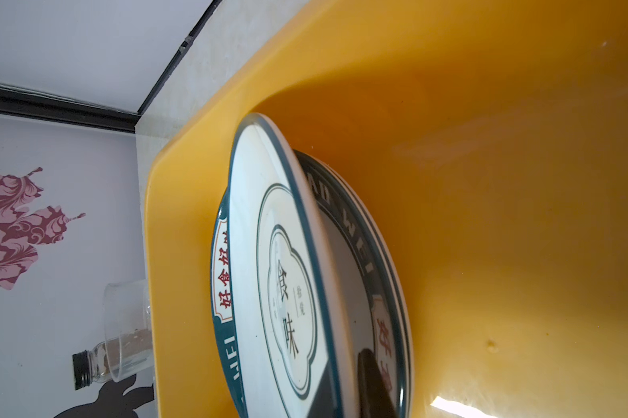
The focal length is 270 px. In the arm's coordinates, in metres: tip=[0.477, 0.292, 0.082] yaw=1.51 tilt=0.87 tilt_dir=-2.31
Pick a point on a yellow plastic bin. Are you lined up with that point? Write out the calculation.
Yellow plastic bin: at (558, 192)
Where the gripper would land if it went straight down: (390, 340)
Gap right in the image ≈ 0.056 m
Gap up in the image ≈ 0.057 m
Image right, in the arm's axes = (cos(yaw), sin(yaw)) = (cos(1.51), sin(1.51)) = (0.061, 0.998)
Image up, in the arm's axes = (-sin(yaw), cos(yaw)) = (-0.998, 0.061)
Move = gap right × image right + gap up × image up = 0.056 × (0.061, 0.998) + 0.057 × (-0.998, 0.061) = (-0.053, 0.059) m
Target = tip + move = (0.477, 0.292) + (-0.053, 0.059) = (0.424, 0.351) m
Length of the move = √((-0.053)² + 0.059²) = 0.079 m
Lined up (within 0.02 m)? 0.079 ≥ 0.02, so no
